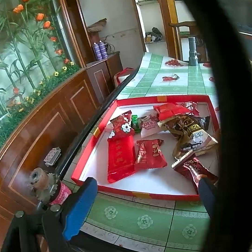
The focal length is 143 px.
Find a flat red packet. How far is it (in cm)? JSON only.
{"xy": [120, 159], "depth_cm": 24.6}
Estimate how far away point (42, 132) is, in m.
0.792
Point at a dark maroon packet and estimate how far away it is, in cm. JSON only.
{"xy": [194, 170], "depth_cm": 20.6}
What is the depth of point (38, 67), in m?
0.751
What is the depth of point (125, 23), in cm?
123.6
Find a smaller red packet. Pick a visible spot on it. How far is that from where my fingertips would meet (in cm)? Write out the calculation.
Where the fingertips would meet: at (146, 178), depth ≈ 13.1 cm
Smaller red packet: at (149, 154), depth ≈ 24.0 cm
Ahead = object depth - fingertip depth = 24.0 - 13.1 = 10.9 cm
Right of the fingertips ≈ 0.5 cm
Down from the fingertips ≈ -1.3 cm
Straight-line distance = √(ahead² + right² + down²) = √(10.9² + 0.5² + (-1.3)²) = 11.0 cm
